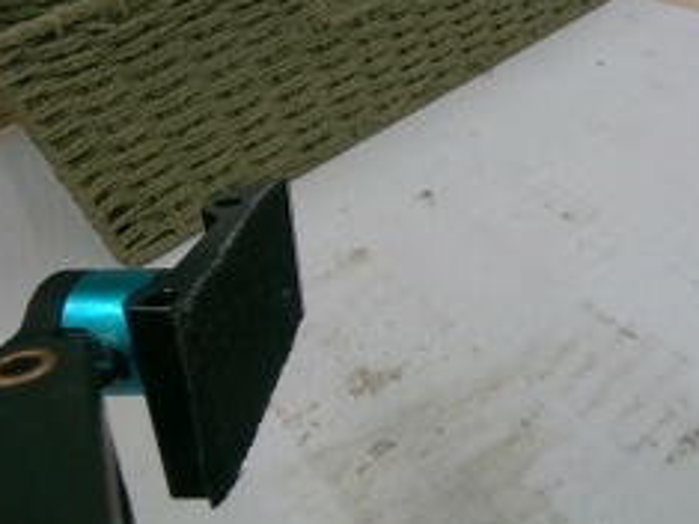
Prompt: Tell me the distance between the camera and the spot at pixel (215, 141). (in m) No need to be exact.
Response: 0.34 m

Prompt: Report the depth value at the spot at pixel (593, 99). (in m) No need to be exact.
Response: 0.36 m

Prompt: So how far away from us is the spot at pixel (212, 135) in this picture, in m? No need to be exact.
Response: 0.34 m

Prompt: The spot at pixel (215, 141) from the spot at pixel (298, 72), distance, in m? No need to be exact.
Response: 0.06 m

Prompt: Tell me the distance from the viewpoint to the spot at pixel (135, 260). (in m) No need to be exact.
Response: 0.35 m

